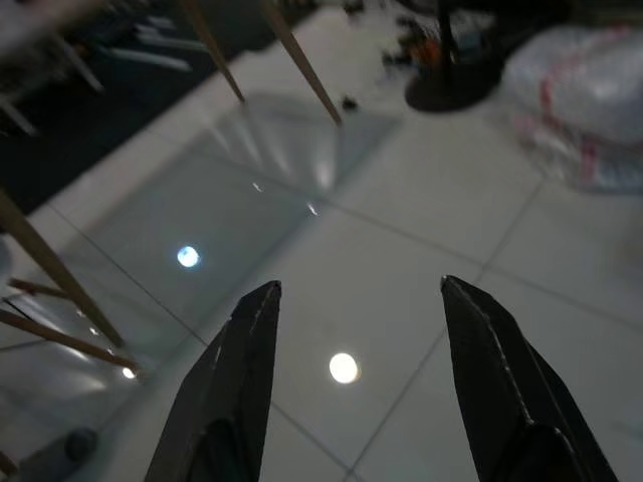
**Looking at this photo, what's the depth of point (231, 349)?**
3.1 inches.

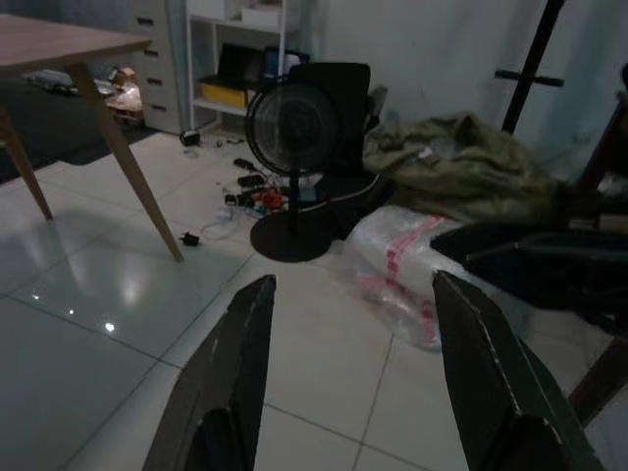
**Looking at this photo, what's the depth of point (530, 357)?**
2.9 inches.

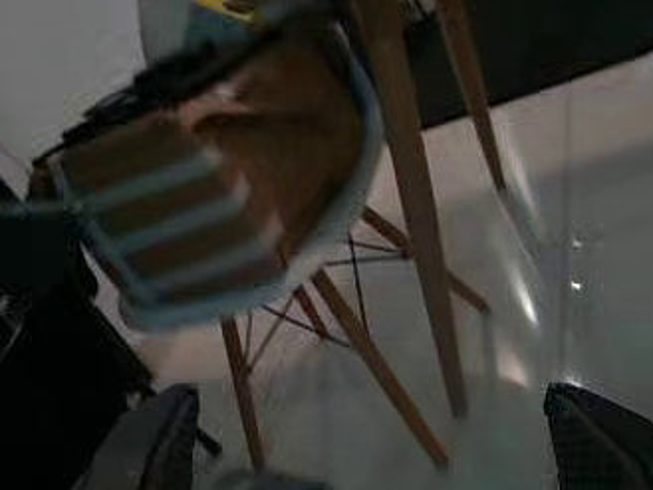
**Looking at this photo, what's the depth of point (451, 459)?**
44.7 inches.

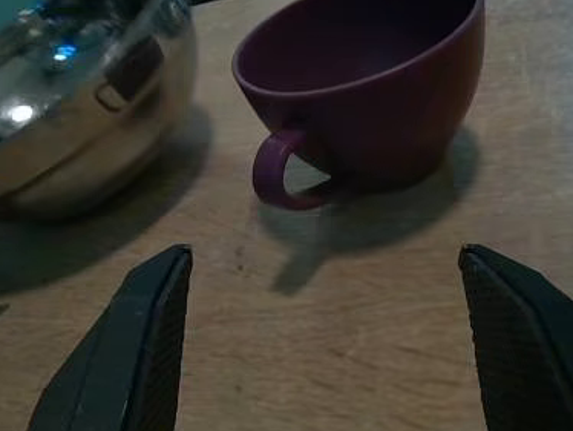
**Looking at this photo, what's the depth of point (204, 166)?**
12.6 inches.

